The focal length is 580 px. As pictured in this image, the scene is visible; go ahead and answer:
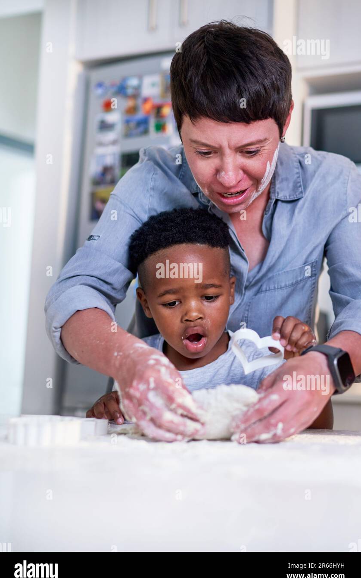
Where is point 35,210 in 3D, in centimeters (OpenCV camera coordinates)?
(-65, -35, 262)

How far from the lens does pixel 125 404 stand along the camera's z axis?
0.81 metres

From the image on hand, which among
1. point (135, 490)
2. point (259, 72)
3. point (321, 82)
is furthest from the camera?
point (321, 82)

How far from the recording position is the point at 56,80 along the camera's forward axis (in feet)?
8.57

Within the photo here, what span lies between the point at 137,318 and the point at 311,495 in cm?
104

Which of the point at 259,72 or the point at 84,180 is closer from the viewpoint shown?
the point at 259,72

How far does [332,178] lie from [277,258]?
21cm

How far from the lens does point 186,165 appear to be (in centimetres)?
139

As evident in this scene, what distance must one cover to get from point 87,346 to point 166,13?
6.50 ft

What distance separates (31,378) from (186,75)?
1818mm

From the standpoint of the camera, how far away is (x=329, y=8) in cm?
230

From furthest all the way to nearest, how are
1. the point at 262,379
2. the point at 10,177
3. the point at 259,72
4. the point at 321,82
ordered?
the point at 10,177 > the point at 321,82 > the point at 262,379 > the point at 259,72

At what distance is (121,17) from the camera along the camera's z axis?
101 inches

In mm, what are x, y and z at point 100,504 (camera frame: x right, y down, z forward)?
(-67, 181, 489)

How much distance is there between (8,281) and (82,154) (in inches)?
53.1

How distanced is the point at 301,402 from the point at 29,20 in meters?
3.55

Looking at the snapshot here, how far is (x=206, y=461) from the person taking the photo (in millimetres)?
660

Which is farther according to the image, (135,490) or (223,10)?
(223,10)

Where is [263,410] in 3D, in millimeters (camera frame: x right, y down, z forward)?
(109, 159, 768)

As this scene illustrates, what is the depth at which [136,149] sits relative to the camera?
8.55ft

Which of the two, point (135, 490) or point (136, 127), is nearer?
point (135, 490)

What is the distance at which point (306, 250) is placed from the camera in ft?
4.25

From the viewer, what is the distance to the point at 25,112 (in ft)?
12.3
